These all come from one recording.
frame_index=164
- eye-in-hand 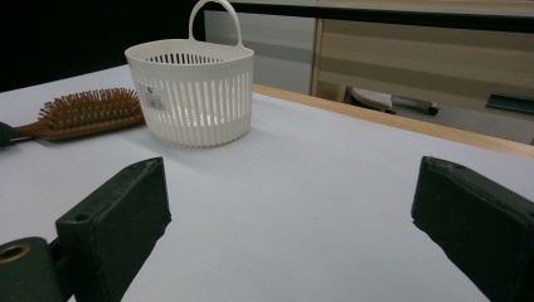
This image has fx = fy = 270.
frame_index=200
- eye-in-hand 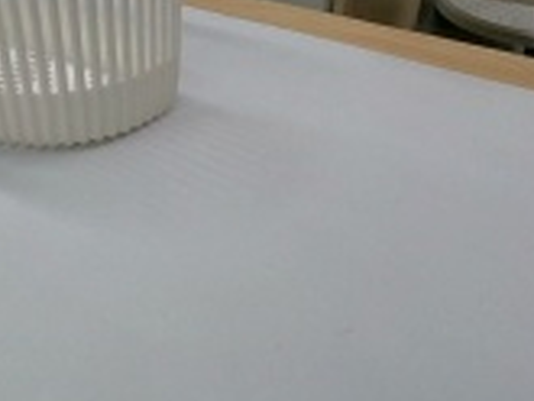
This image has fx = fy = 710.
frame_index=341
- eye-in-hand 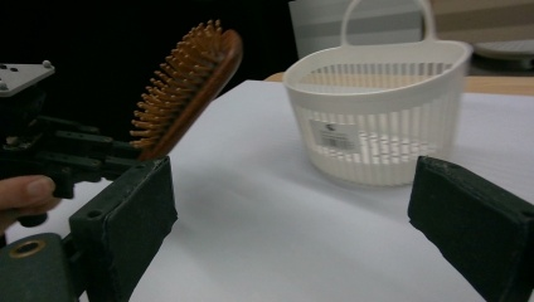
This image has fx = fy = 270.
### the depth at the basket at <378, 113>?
20.6 cm

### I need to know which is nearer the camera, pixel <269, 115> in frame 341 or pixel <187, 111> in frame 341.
pixel <187, 111> in frame 341

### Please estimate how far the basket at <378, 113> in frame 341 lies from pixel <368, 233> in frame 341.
9.5 cm

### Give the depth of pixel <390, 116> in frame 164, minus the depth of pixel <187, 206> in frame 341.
15.3 cm

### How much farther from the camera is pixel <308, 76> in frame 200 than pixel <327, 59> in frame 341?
8.2 cm

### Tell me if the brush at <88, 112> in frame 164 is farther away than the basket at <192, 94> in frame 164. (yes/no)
yes

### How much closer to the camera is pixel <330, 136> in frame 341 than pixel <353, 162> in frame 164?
6.1 cm

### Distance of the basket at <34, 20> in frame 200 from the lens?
28.1 cm

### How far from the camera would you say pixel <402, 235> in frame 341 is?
20.8 cm

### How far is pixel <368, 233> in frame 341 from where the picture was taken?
21.8 cm

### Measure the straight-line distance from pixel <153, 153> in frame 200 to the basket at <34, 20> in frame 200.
8.0 cm

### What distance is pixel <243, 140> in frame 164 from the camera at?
34.6 cm

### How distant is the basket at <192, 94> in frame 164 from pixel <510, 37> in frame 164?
130.5 cm

